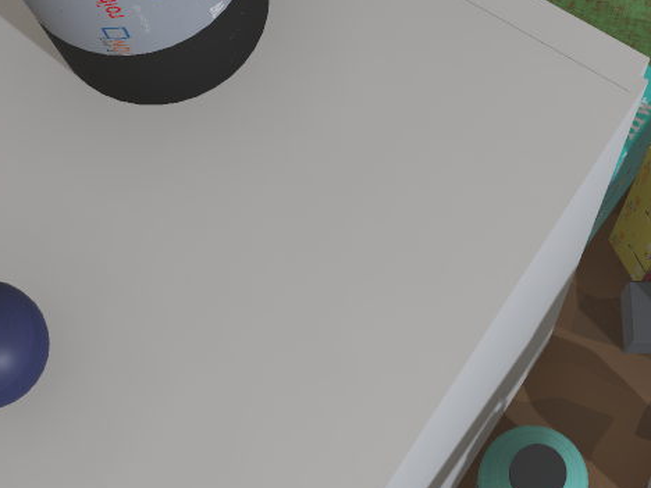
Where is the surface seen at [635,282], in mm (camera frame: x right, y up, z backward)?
(195, -25, -783)

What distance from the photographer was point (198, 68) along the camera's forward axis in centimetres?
40.4

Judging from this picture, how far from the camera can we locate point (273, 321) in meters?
0.40

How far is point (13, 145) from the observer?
423mm

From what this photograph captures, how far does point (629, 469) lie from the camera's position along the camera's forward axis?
79.0 cm

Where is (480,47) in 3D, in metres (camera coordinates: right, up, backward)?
(0.052, 0.066, -0.417)

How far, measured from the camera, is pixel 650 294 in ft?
2.56

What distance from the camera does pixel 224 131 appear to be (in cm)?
41.7

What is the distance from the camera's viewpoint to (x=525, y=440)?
692mm

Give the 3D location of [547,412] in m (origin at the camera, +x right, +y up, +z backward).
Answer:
(0.143, -0.109, -0.805)

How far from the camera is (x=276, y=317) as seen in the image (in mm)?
398

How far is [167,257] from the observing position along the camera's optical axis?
407mm
